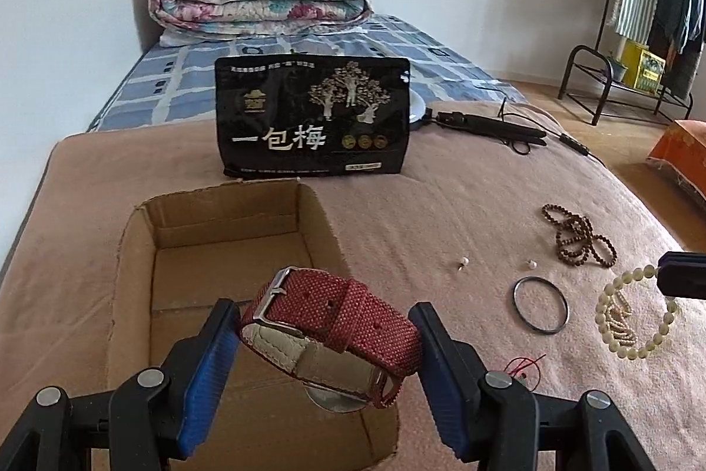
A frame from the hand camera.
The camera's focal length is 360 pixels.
| estimated width of the black snack bag | 147 mm |
| dist the red-strapped watch at 320,326 to the cardboard box at 189,249 | 291 mm |
| nearest pick (the black snack bag, the cardboard box at 189,249) | the cardboard box |
| the red-strapped watch depth value | 91 mm |
